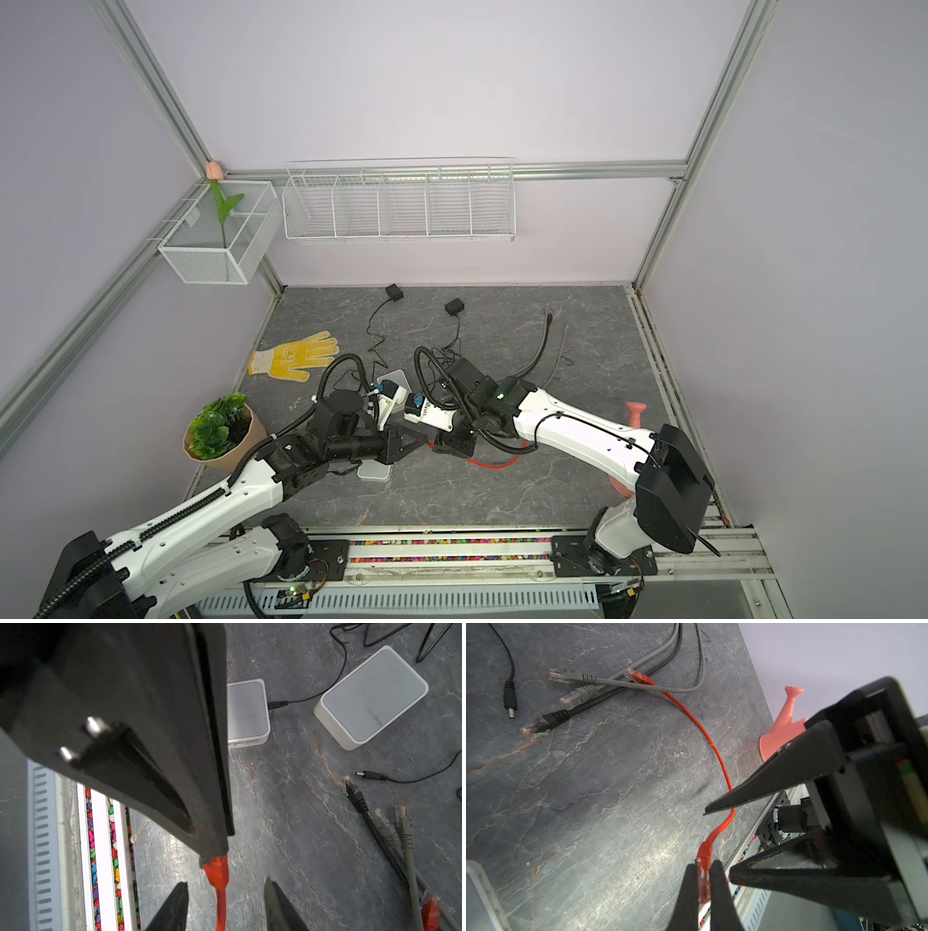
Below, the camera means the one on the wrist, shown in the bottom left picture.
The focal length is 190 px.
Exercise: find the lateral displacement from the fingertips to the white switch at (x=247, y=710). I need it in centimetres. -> 2.9 centimetres to the right
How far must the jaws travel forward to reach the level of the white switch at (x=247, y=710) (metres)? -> 0.175 metres
